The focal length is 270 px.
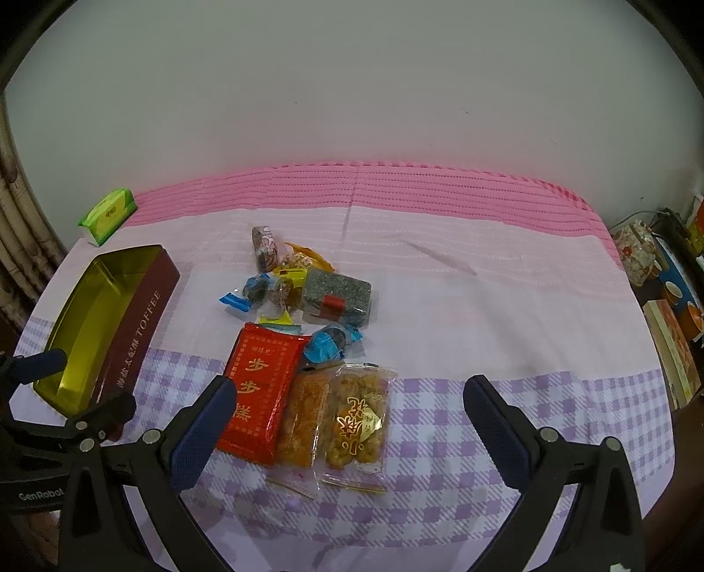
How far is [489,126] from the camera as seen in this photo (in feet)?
1.270

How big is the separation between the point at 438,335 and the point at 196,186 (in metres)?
0.531

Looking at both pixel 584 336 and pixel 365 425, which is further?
pixel 584 336

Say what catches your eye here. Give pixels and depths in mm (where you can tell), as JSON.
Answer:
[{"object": "green tissue pack", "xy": [108, 214]}, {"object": "pink-and-lilac checked tablecloth", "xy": [484, 308], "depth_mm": 273}, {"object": "red rectangular cake packet", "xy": [260, 387], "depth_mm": 194}]

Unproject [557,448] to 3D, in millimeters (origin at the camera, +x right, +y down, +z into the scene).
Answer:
(59, 43, 52)

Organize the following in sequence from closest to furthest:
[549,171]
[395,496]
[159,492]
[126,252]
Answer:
1. [159,492]
2. [395,496]
3. [126,252]
4. [549,171]

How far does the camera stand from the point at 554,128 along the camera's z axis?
1.167 feet

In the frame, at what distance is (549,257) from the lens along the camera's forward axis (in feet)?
1.078

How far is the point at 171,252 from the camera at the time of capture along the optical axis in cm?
34.0

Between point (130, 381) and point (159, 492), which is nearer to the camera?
point (159, 492)

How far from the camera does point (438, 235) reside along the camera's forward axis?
0.346 m

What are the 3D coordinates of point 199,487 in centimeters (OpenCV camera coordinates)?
(-12.7, 15.7, 15.9)

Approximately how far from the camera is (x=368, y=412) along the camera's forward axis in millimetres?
194

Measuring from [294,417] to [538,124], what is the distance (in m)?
0.623

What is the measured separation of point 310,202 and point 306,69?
0.249m

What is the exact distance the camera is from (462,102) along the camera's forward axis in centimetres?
36.4

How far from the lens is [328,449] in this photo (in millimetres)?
182

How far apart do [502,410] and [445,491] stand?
0.147 meters
